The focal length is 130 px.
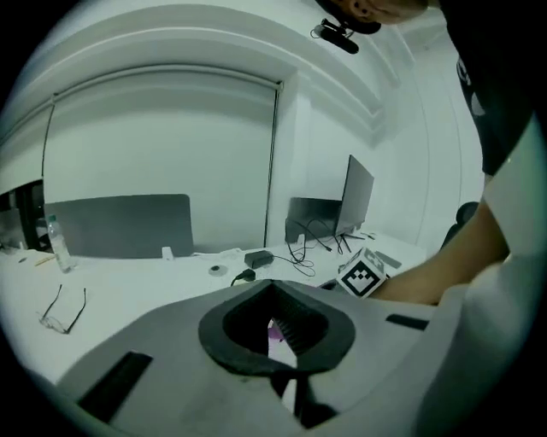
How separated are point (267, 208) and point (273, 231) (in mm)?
162

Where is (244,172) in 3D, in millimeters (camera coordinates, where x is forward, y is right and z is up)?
(749, -165, 270)

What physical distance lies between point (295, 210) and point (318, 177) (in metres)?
0.30

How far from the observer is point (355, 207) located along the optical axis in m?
0.66

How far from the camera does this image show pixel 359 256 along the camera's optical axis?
195 millimetres

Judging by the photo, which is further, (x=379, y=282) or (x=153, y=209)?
(x=153, y=209)

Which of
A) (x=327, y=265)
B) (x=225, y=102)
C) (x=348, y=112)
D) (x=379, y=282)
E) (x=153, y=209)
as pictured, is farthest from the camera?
(x=348, y=112)

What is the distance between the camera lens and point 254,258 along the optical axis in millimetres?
406

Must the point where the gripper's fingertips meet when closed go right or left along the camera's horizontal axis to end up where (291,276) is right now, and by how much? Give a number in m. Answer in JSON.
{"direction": "right", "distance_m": 0.063}

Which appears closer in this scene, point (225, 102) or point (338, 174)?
point (225, 102)

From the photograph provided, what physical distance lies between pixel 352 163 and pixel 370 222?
1.01 meters

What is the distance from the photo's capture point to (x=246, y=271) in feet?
1.17

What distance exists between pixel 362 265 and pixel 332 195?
757mm

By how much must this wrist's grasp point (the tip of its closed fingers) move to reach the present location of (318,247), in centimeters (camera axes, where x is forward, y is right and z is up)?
(55.9, 24.5, -11.5)

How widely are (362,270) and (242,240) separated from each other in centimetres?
75.7

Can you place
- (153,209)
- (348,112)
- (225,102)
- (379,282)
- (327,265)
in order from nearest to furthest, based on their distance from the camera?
(379,282), (153,209), (327,265), (225,102), (348,112)

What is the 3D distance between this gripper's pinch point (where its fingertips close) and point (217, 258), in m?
0.45

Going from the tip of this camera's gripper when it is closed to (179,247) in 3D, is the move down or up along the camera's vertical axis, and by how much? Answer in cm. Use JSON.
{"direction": "down", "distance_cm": 6.7}

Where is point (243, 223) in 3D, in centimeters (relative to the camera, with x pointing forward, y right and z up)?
(82.4, -18.8, -4.0)

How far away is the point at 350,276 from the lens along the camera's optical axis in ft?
0.65

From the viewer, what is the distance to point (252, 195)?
0.80 meters

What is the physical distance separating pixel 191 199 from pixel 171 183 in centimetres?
14.1

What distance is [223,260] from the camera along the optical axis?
47.5cm

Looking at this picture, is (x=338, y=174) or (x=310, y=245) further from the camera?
(x=338, y=174)

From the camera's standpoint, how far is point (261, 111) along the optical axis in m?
0.68

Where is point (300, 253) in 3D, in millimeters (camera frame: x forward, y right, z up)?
(598, 136, -178)

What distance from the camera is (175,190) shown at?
23.67 inches
